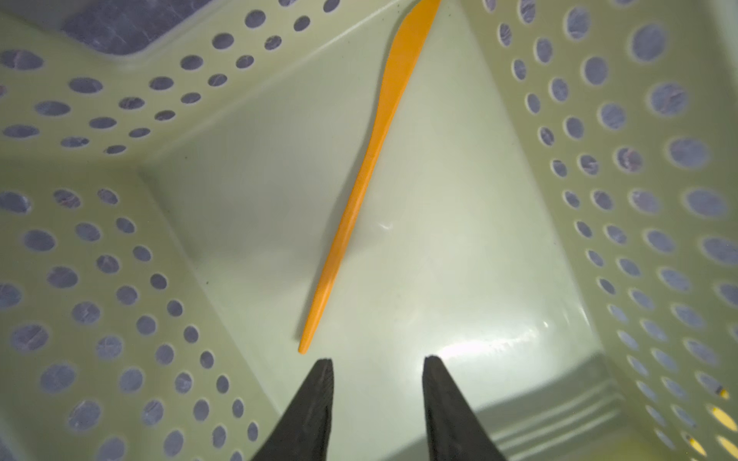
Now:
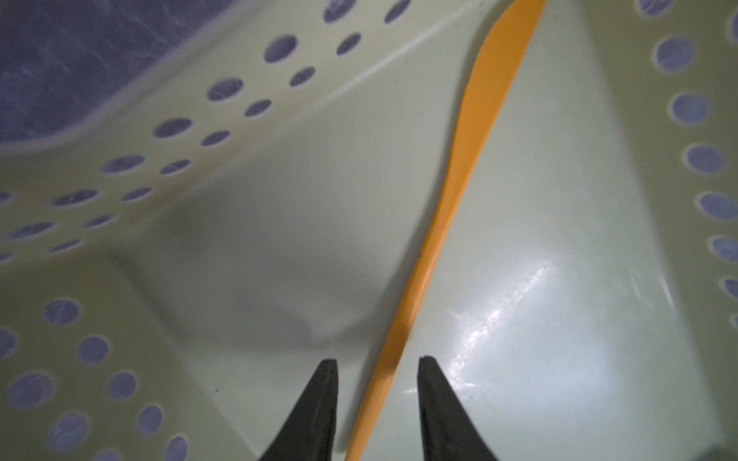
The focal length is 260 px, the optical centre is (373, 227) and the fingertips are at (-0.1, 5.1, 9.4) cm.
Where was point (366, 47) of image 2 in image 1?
[316, 29]
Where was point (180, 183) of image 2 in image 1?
[192, 116]
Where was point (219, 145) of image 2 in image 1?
[219, 87]
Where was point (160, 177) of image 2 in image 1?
[181, 105]
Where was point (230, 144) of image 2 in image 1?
[226, 89]
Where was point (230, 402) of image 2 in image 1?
[222, 301]
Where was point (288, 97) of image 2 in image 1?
[265, 58]
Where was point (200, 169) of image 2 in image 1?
[206, 107]
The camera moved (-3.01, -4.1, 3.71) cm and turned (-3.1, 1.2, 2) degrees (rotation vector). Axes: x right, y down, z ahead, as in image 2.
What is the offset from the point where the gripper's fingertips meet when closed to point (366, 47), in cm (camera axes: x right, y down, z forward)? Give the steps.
Match in image 1: (316, 29)
Lens distortion: small
Without the rotation = (316, 29) rotated by (3.1, -1.2, -2) degrees = (300, 7)
Parallax in x = 300 - 366 = -66 px
Pixels from centre = 300 - 373 = -73 px
Depth = (focal length × move right - pixels from centre × move ahead) / parallax = (260 × (-3.01) - (-73) × 3.71) / (-66) = (-782.6 - (-270.83)) / (-66) = -511.77 / (-66) = 7.8 cm
Right of the camera ≈ -0.2 cm
Down from the camera ≈ -5.0 cm
From the fingertips = (right, down, depth) - fingertips = (-0.2, -5.0, 7.8) - (-0.1, 5.1, 9.4) = (-0.1, -10.1, -1.6) cm
Between the fingers? no
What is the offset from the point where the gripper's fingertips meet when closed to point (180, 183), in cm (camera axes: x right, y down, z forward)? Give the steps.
Match in image 1: (192, 116)
Lens distortion: small, but non-square pixels can throw off triangulation
Depth ≈ 8.9 cm
Right of the camera = (x - centre x) × depth / focal length = (180 - 373) × 8.9 / 260 = -6.6 cm
Down from the camera = (y - centre y) × depth / focal length = (183 - 227) × 8.9 / 260 = -1.5 cm
From the fingertips = (right, down, depth) - fingertips = (-6.6, -1.5, 8.9) - (-0.1, 5.1, 9.4) = (-6.5, -6.6, -0.5) cm
Between the fingers? no
